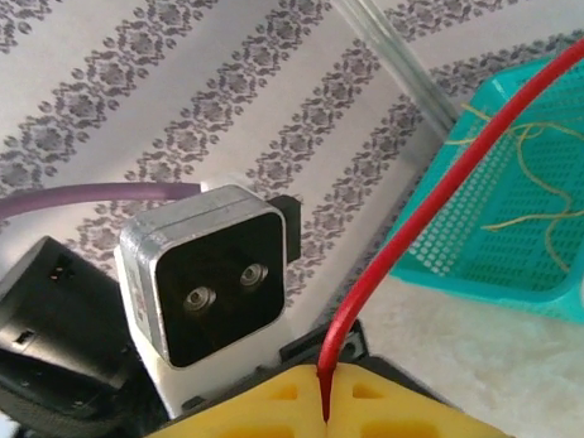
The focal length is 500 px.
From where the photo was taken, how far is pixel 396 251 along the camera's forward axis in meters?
0.083

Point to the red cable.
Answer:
(459, 169)

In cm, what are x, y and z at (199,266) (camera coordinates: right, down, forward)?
(-2.5, 1.3, 13.9)

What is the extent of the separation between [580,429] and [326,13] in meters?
0.682

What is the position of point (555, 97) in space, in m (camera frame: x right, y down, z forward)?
(0.355, -0.163, 0.644)

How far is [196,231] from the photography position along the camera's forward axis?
13.6 cm

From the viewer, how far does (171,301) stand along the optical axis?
0.138 meters

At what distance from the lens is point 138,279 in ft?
0.453

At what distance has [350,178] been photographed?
86.3 centimetres

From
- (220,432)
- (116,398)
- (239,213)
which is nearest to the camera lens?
(220,432)

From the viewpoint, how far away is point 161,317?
0.455ft

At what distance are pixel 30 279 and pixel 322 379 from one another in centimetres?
15.0

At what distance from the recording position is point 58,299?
198 millimetres

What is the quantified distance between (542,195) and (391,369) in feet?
1.786

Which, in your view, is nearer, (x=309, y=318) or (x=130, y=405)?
(x=130, y=405)

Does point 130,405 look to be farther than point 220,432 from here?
Yes

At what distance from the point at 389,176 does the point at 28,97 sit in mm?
580

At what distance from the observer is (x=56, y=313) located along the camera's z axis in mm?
196
